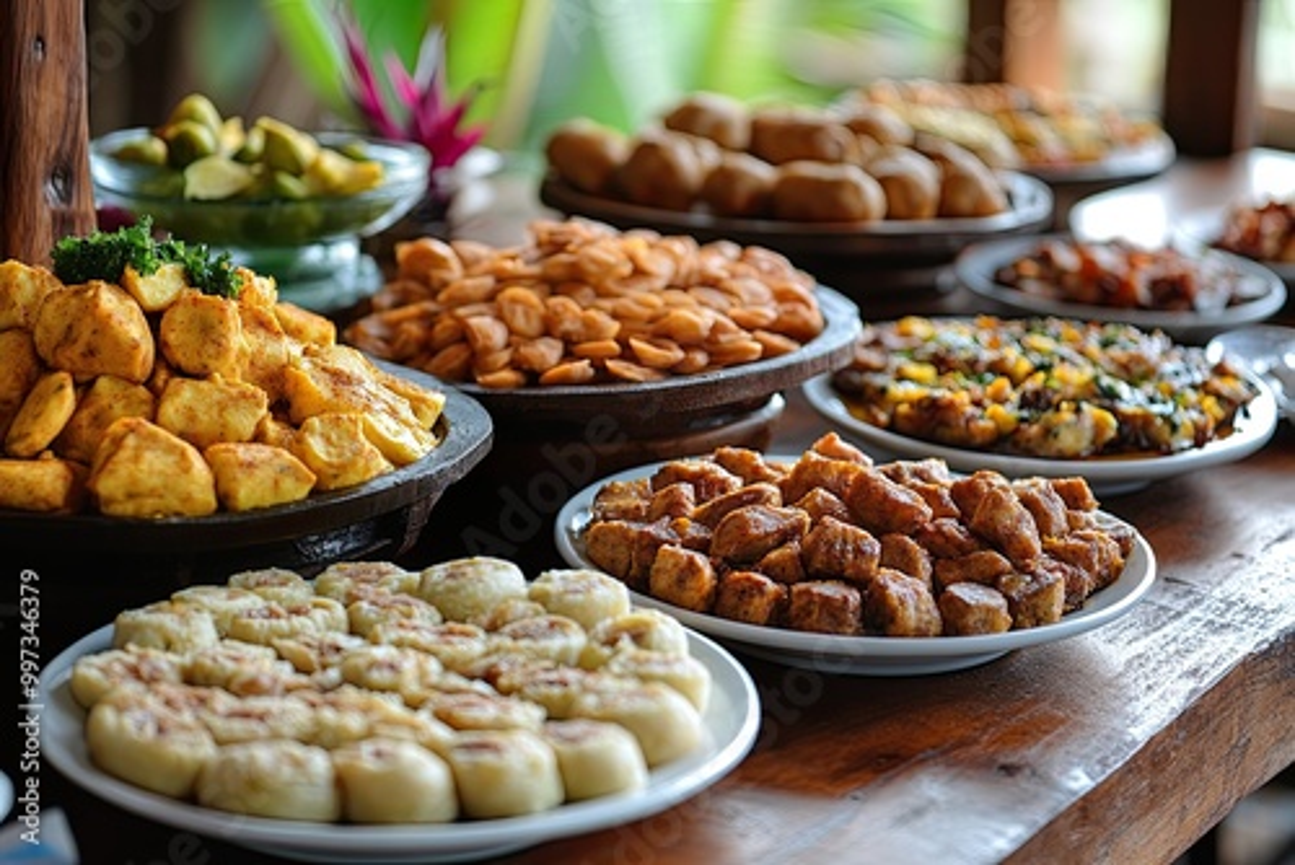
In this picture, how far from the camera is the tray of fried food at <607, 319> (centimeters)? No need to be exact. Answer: That's 160 cm.
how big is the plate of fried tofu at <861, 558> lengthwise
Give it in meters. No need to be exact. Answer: 0.28 m end to end.
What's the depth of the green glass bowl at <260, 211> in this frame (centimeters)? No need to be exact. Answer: Roughly 183 cm from the viewpoint.
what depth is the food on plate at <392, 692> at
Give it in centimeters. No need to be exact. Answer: The camera is 121 cm from the food on plate at <392, 692>.
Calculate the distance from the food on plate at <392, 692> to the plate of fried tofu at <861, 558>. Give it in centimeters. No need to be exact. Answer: It comes to 26 cm.
